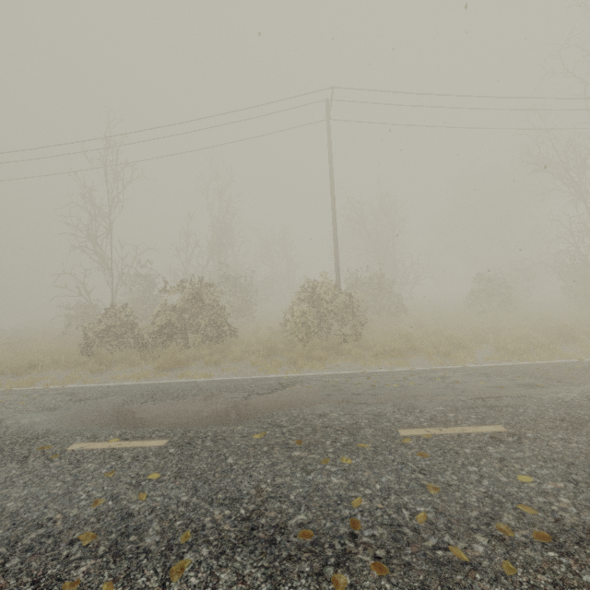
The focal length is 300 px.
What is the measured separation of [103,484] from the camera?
3559 mm

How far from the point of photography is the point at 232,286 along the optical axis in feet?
68.1

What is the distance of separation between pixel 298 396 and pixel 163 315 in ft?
27.6

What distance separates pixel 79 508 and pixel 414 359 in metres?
8.79

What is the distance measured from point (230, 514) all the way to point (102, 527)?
124 centimetres

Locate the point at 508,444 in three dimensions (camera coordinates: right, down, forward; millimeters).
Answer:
(2784, 1954, 3848)

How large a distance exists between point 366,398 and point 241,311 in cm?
1597

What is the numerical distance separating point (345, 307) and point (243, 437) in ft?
26.8

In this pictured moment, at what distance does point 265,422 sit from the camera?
194 inches

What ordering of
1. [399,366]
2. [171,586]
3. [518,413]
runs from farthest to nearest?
[399,366] → [518,413] → [171,586]

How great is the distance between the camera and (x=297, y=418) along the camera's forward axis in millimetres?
5008

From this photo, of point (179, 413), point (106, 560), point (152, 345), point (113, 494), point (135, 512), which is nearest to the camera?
point (106, 560)

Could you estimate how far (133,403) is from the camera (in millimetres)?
6332

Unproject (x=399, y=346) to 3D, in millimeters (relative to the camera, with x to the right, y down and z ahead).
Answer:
(3624, 1772, 10219)

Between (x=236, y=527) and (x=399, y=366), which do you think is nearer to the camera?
(x=236, y=527)

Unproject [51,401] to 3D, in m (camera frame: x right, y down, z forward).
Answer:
(-5.65, 2.47, 6.84)

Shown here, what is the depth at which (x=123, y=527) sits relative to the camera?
2.88m

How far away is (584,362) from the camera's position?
24.4 feet

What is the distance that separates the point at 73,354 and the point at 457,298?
34.6 meters

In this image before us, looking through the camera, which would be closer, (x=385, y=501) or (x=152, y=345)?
(x=385, y=501)

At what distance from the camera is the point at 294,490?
3240 mm

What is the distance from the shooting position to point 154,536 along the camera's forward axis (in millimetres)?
2754

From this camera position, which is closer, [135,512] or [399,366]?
[135,512]
